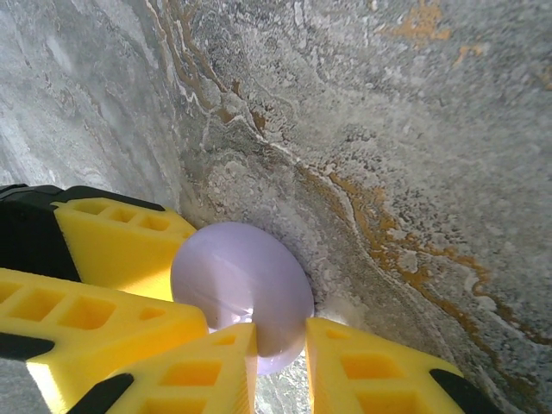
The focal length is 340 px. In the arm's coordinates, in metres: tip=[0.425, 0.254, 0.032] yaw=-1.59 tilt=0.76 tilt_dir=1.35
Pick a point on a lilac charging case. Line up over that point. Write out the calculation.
Lilac charging case: at (242, 289)
Where the gripper would land: (280, 334)
Offset right in the picture ≈ -0.010 m
Offset up in the picture ≈ 0.012 m
Picture right, in the arm's axes = (cos(yaw), sin(yaw)) = (cos(-1.59), sin(-1.59)) = (-0.019, -1.000)
Picture up, in the arm's axes = (-sin(yaw), cos(yaw)) = (1.000, -0.019)
Move = offset right × picture right + offset up × picture up = -0.010 × (-0.019, -1.000) + 0.012 × (1.000, -0.019) = (0.012, 0.010) m
New position = tip + move = (0.425, 0.254) + (0.012, 0.010) = (0.437, 0.264) m
Length of the move = √(0.012² + 0.010²) = 0.016 m
Already lined up (within 0.02 m)? 0.016 < 0.02, so yes
